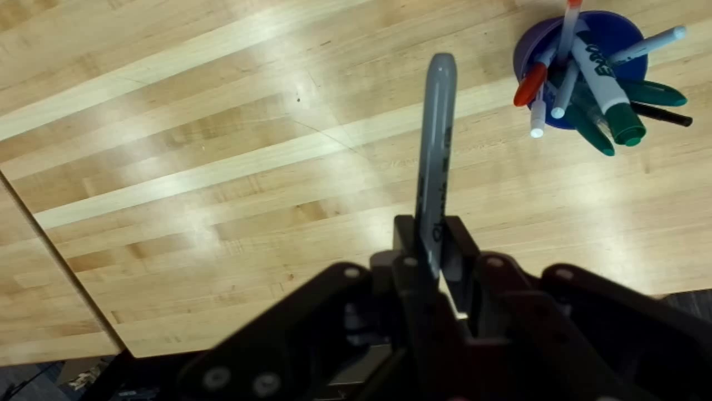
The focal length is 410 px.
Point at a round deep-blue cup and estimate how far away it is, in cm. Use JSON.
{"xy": [616, 32], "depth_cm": 28.5}
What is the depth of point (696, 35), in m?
0.347
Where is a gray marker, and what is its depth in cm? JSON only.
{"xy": [441, 84], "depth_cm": 14.6}
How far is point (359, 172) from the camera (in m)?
0.447
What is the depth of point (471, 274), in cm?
12.9
